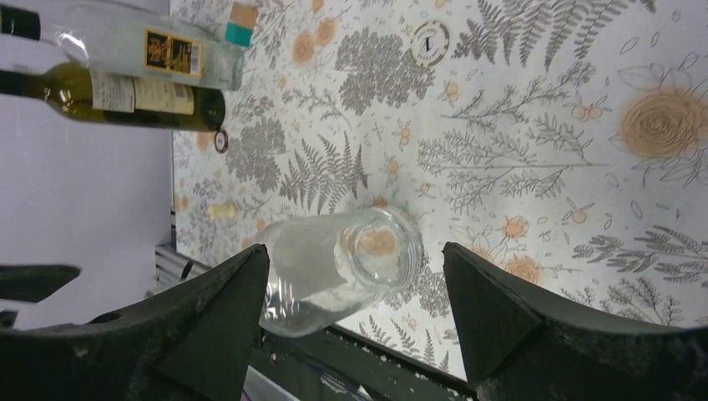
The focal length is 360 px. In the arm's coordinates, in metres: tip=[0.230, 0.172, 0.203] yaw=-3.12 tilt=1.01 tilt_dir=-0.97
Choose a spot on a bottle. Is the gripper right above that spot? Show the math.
Bottle: at (116, 38)
Where the gripper would land: (514, 210)
Error right in the picture ≈ -0.381 m
Error up in the picture ≈ 0.184 m
Picture right, in the arm's axes = (cos(yaw), sin(yaw)) = (cos(-3.12), sin(-3.12)) = (-1.000, -0.022)
Picture up, in the arm's axes = (-sin(yaw), cos(yaw)) = (0.022, -1.000)
Move = error right × picture right + error up × picture up = -0.381 × (-1.000, -0.022) + 0.184 × (0.022, -1.000) = (0.385, -0.176) m
Goal = tip + move = (0.230, 0.172) + (0.385, -0.176) = (0.615, -0.004) m
Length of the move = √(0.385² + (-0.176)²) = 0.423 m
Lined up (within 0.02 m)? 0.423 ≥ 0.02, so no
